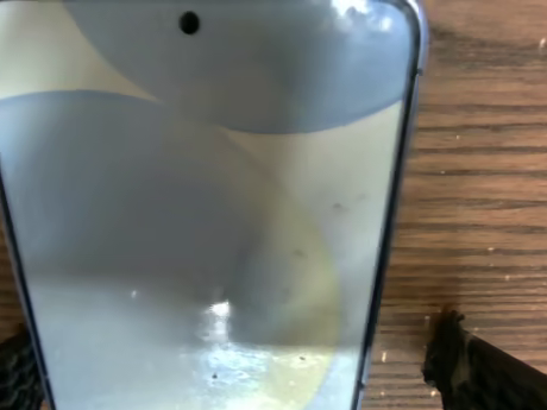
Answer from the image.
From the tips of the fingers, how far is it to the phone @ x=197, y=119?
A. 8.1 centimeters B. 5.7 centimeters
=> B
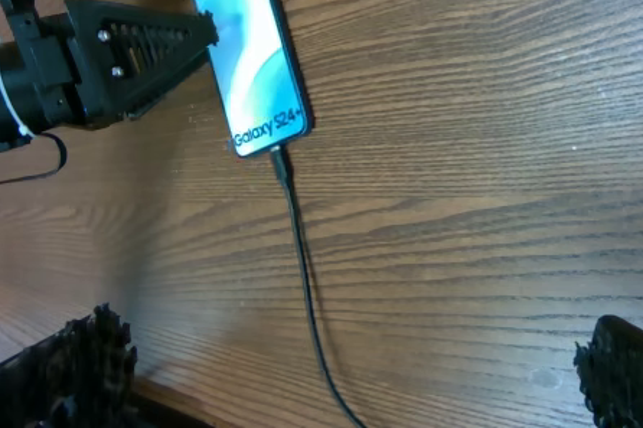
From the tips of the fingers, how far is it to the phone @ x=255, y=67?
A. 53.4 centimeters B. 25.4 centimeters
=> B
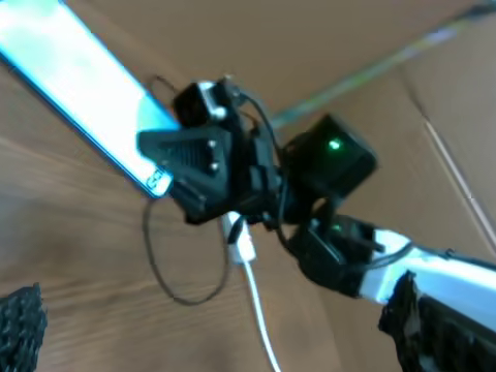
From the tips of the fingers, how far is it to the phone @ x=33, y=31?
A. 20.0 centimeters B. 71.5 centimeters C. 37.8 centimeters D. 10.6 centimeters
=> A
